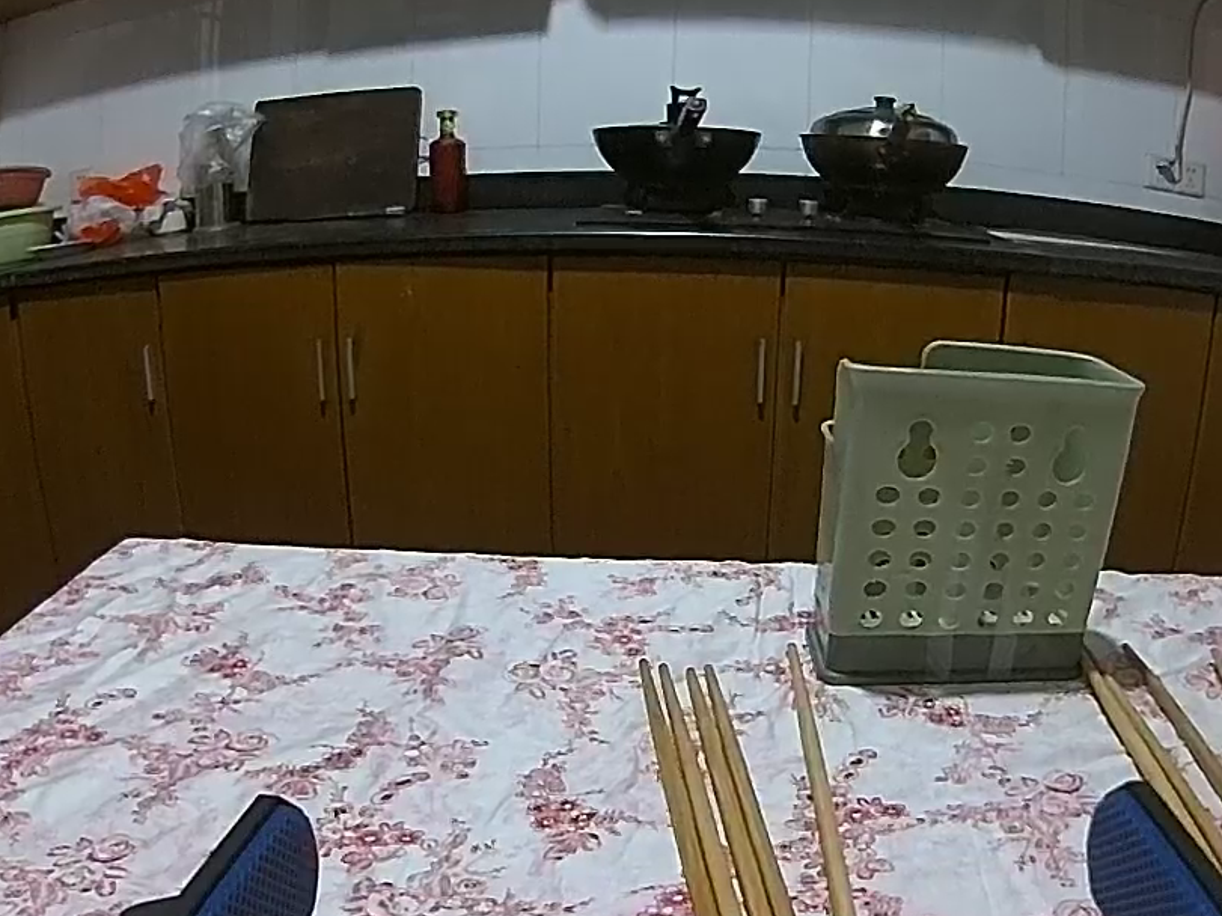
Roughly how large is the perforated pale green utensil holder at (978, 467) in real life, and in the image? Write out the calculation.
Real size ≈ 15.9 cm
Edge pixels: (967, 681), (987, 344)
Size in pixels = √((987 - 967)² + (681 - 344)²) = 338 px
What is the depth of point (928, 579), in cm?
40.2
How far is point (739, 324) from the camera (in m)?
1.523
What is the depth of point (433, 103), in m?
1.910
